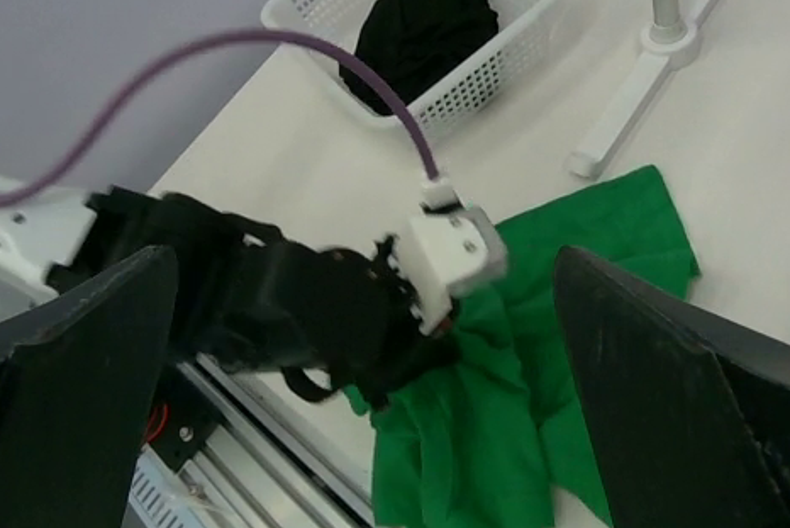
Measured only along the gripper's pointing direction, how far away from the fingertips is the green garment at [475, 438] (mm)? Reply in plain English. The forward offset of the green garment at [475, 438] from the gripper's fingertips along the gripper's pointing direction is 88 mm.
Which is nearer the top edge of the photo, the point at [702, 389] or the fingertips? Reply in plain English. The fingertips are nearer the top of the photo than the point at [702, 389].
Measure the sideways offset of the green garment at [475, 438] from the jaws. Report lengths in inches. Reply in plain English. Seen from the wrist camera, the green garment at [475, 438] is offset from the fingertips by 3.2 in to the right.
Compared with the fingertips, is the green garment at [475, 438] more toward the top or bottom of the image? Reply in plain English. The green garment at [475, 438] is nearer the bottom of the image than the fingertips.
